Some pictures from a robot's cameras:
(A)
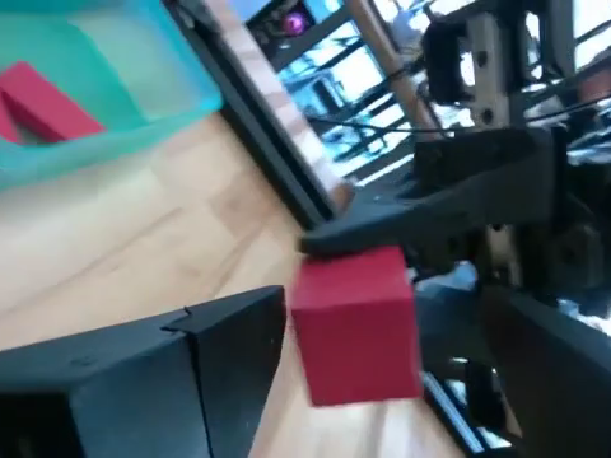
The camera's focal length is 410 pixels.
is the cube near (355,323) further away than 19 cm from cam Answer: nope
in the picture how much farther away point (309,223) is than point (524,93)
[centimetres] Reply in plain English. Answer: The distance from the camera to point (309,223) minus the distance to point (524,93) comes out to 33.0 cm.
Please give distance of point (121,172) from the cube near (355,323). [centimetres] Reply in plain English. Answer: The distance separating point (121,172) and the cube near (355,323) is roughly 27.0 cm.
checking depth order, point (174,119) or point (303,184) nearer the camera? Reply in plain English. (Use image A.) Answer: The nearer to the camera, of point (174,119) and point (303,184), is point (174,119).
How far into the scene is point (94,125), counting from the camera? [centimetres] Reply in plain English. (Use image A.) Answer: Point (94,125) sits 28.4 cm from the camera.
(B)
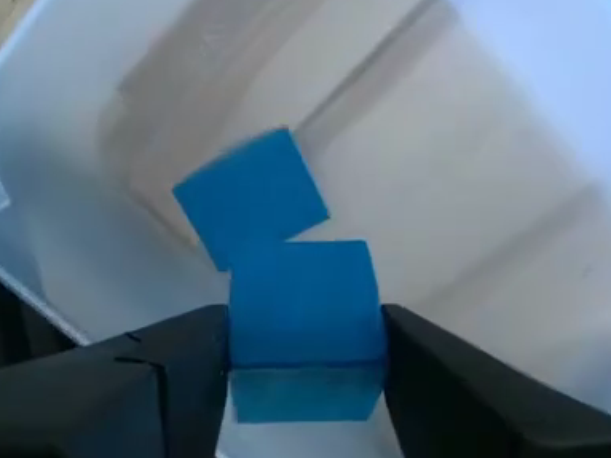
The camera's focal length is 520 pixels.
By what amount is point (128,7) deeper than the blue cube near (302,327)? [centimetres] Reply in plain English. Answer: The front-to-back separation from the blue cube near (302,327) back to point (128,7) is 5.6 cm.
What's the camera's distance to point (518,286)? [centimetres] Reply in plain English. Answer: Point (518,286) has a depth from the camera of 18.9 cm.
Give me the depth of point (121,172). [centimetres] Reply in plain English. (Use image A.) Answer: Measured from the camera, point (121,172) is 31.4 cm away.
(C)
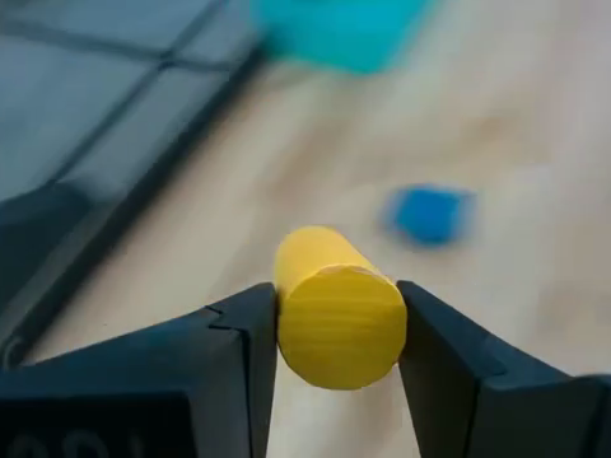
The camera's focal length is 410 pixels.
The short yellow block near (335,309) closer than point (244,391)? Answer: nope
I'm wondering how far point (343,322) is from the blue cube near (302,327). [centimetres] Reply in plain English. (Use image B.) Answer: The vector from the blue cube near (302,327) to point (343,322) has a length of 0.8 cm.
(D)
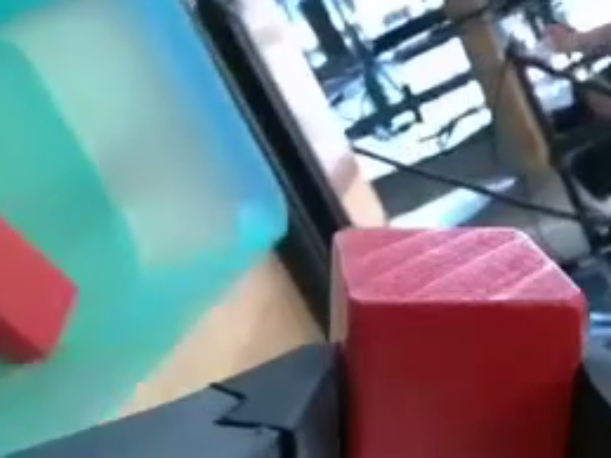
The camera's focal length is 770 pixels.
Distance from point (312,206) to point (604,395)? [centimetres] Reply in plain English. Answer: The actual distance between point (604,395) and point (312,206) is close to 37.1 cm.
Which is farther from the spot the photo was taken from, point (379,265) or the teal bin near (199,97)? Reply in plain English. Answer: Given point (379,265) and the teal bin near (199,97), the farther one from the lens is the teal bin near (199,97).
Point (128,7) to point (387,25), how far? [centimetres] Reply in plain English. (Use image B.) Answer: The Euclidean distance from point (128,7) to point (387,25) measures 7.9 cm.
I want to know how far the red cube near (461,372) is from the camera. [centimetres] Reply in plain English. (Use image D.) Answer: Relative to the camera, the red cube near (461,372) sits at a depth of 9.1 cm.
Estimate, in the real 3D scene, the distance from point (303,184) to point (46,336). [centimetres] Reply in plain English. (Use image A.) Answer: In the real scene, point (303,184) and point (46,336) are separated by 31.3 cm, point to point.
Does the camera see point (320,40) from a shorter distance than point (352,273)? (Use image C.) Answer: nope
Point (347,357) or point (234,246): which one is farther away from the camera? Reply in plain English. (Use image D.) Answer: Of point (347,357) and point (234,246), the one farther from the camera is point (234,246).
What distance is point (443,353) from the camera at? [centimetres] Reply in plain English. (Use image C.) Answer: Relative to the camera, point (443,353) sits at a depth of 7.2 cm.
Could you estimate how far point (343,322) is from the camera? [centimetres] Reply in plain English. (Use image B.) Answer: Point (343,322) has a depth from the camera of 10.0 cm.
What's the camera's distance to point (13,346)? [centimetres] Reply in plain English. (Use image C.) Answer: Seen from the camera, point (13,346) lies at a depth of 26.9 cm.
